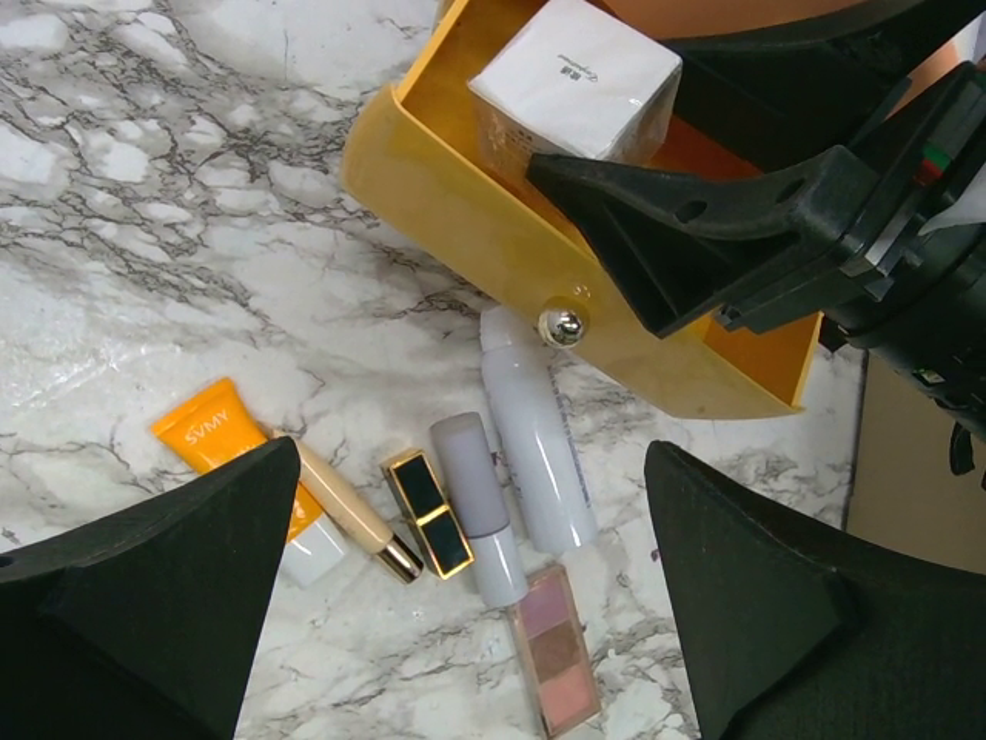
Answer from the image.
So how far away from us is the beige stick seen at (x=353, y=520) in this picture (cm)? 33.6
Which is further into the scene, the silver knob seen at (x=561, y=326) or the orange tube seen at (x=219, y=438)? orange tube
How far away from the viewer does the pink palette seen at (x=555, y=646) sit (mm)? 399
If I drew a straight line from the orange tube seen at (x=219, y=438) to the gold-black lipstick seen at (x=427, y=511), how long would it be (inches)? 4.7
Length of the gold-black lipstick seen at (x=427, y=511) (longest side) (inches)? 3.0
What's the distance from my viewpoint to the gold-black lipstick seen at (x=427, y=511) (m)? 0.350
